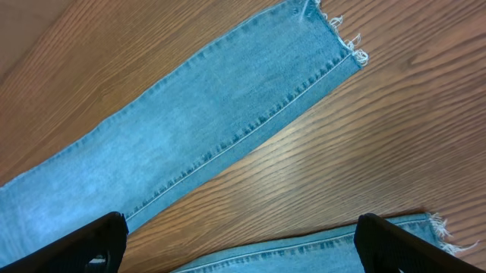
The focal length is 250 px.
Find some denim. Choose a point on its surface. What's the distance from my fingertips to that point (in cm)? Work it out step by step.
Where the fingertips would meet: pixel (240, 225), depth ≈ 9.5 cm
Denim: pixel (250, 82), depth ≈ 33.4 cm
Ahead = object depth - fingertip depth = 33.4 - 9.5 = 23.9 cm
Right of the fingertips ≈ 1.4 cm
Down from the fingertips ≈ -10.7 cm
Total distance = √(ahead² + right² + down²) = √(23.9² + 1.4² + (-10.7)²) = 26.2 cm
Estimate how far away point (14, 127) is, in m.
0.490
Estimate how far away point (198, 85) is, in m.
0.357
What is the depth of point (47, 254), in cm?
6.1
